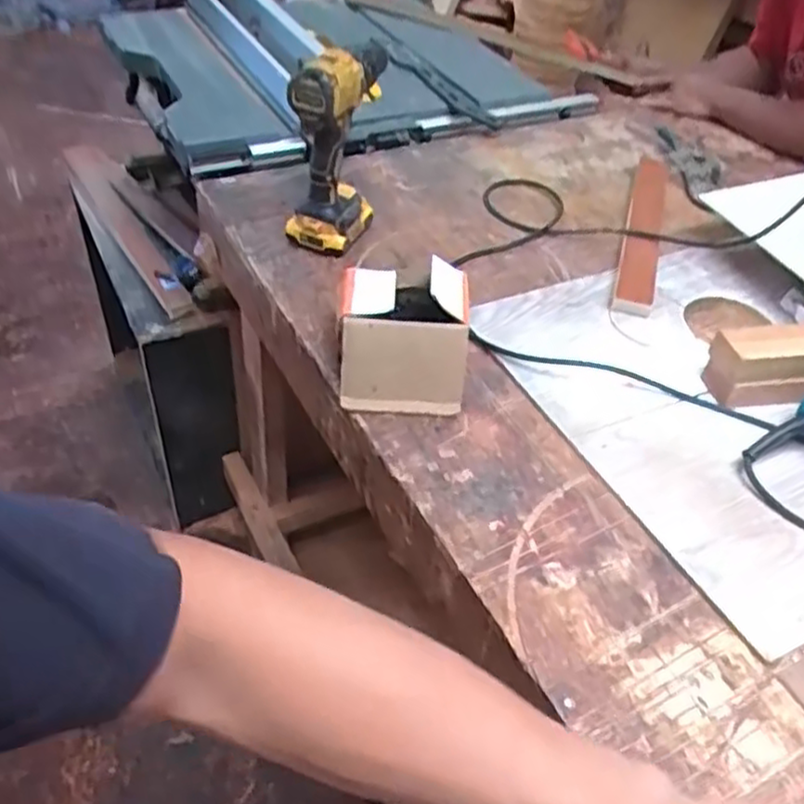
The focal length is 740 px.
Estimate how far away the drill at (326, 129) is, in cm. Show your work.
Edges: (341, 48), (321, 253)
Physical size ≈ 25.3 cm
Apparent size = √((341 − 321)² + (253 − 48)²) = 206 px
Depth = focal length × physical size / apparent size = 740 × 25.3 / 206 = 90.9 cm
